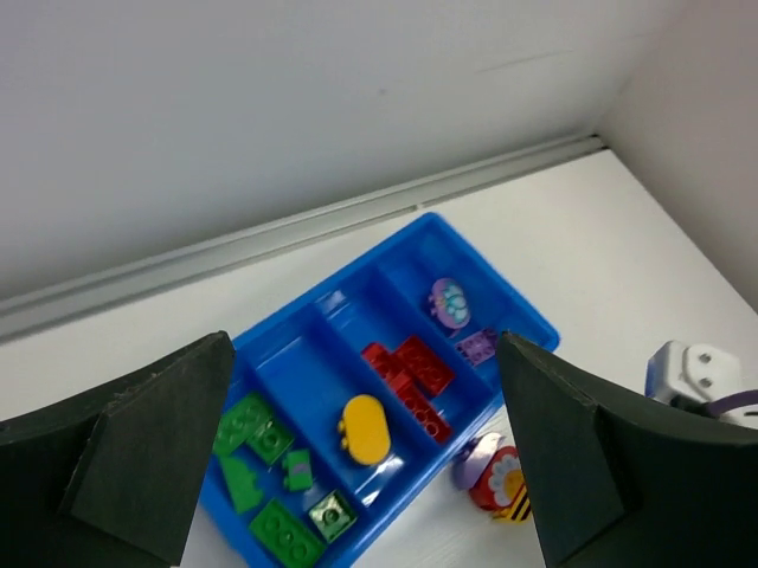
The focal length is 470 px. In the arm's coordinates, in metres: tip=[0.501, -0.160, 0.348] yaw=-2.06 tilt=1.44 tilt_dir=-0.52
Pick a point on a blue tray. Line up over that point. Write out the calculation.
Blue tray: at (309, 370)
Where the gripper would land: (305, 491)
Error right in the picture ≈ -0.003 m
Error up in the picture ≈ 0.120 m
Picture right, in the arm's axes = (cos(yaw), sin(yaw)) = (cos(-2.06), sin(-2.06)) = (-0.470, -0.883)
Picture up, in the arm's axes = (-sin(yaw), cos(yaw)) = (0.883, -0.470)
Move = error right × picture right + error up × picture up = -0.003 × (-0.470, -0.883) + 0.120 × (0.883, -0.470) = (0.107, -0.054) m
Target = tip + move = (0.501, -0.160) + (0.107, -0.054) = (0.608, -0.214) m
Distance to move = √(0.107² + (-0.054)²) = 0.120 m
Already lined up (within 0.02 m)? 0.120 ≥ 0.02, so no
